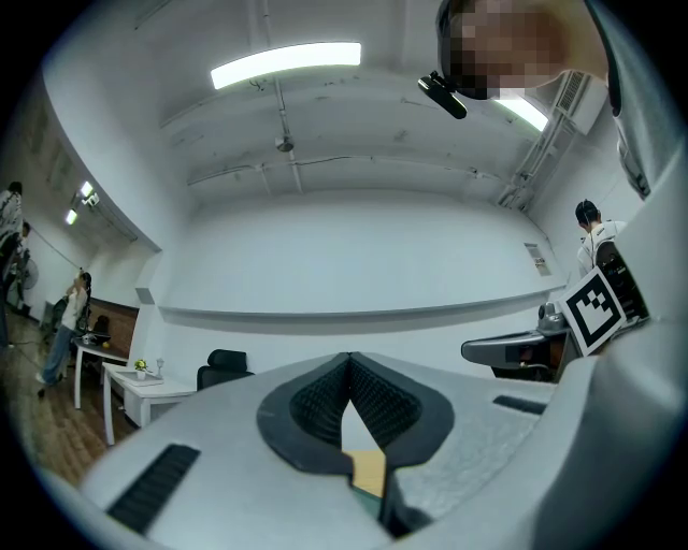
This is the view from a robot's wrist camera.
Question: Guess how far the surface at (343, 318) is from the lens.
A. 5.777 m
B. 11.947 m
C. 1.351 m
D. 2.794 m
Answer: C

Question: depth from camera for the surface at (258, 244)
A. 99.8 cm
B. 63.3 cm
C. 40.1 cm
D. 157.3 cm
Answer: D

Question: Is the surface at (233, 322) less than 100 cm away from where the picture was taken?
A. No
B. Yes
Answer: A

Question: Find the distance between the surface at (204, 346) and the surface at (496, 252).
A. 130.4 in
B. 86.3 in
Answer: A

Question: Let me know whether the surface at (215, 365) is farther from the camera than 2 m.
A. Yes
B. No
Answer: B

